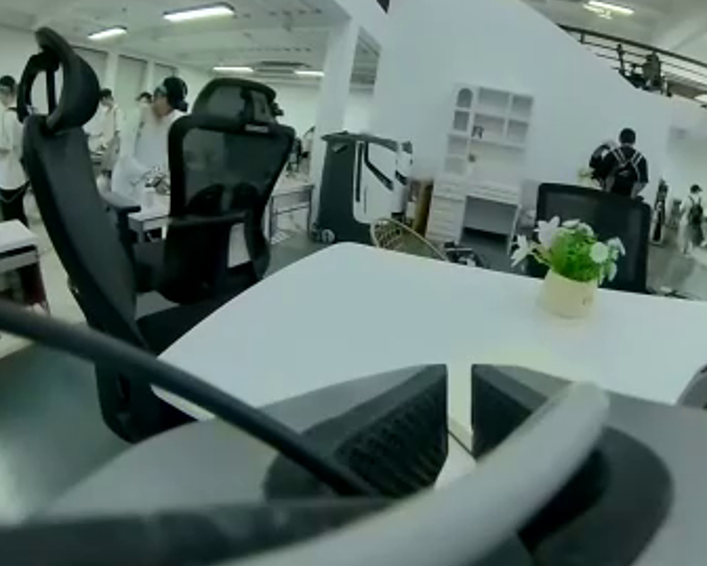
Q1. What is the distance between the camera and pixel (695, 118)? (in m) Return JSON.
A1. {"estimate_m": 2.68}

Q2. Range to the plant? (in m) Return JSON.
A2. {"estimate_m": 0.50}

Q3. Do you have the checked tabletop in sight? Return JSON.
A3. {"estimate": false}

